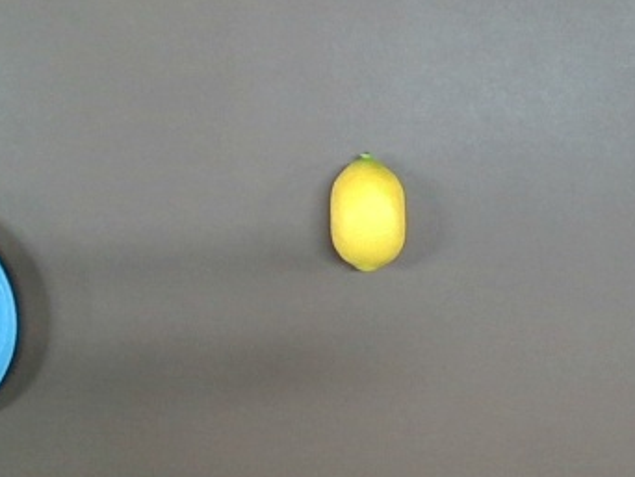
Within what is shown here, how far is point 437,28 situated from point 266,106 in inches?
6.02

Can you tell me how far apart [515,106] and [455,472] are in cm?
32.3

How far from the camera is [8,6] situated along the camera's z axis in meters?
0.61

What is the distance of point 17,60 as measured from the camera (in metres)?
0.61

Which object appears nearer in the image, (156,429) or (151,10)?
(151,10)

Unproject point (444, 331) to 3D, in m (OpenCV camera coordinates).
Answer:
(0.110, 0.080, 0.611)

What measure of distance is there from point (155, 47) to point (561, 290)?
39.4cm

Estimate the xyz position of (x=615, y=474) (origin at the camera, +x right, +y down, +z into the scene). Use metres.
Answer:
(0.266, 0.211, 0.613)

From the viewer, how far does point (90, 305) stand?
63.6 cm

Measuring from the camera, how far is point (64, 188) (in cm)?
62.5

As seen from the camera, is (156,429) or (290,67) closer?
(290,67)

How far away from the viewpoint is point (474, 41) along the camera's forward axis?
0.58 metres

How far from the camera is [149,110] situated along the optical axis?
61.0cm

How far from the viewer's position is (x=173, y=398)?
640 mm

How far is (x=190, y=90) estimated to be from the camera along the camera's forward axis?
60.5 cm

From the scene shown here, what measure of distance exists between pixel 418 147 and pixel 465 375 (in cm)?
20.1

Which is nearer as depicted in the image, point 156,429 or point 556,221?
point 556,221

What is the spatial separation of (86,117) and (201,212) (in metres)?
0.12

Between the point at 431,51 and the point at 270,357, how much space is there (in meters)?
0.29

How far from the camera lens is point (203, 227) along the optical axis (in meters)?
0.62

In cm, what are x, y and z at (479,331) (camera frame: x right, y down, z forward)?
(14.0, 8.0, 60.8)
